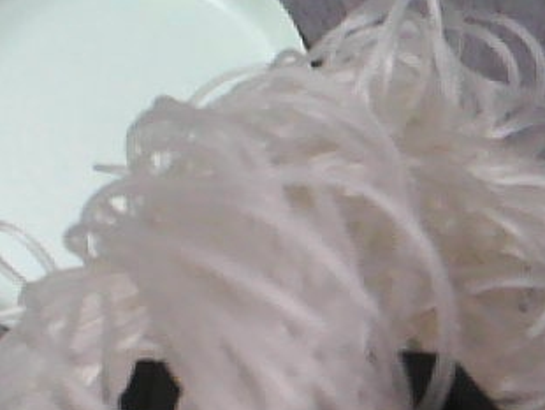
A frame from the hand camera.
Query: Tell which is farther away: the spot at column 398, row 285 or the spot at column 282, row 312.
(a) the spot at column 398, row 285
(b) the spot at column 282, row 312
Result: a
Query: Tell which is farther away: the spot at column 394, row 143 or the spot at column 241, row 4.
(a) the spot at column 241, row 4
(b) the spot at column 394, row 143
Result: a
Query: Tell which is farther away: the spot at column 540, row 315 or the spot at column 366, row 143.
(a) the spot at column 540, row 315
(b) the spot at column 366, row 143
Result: a
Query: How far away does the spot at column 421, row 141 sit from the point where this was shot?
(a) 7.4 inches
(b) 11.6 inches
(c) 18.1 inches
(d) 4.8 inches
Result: a
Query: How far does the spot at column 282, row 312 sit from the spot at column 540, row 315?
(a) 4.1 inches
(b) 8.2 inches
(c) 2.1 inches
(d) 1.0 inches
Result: a
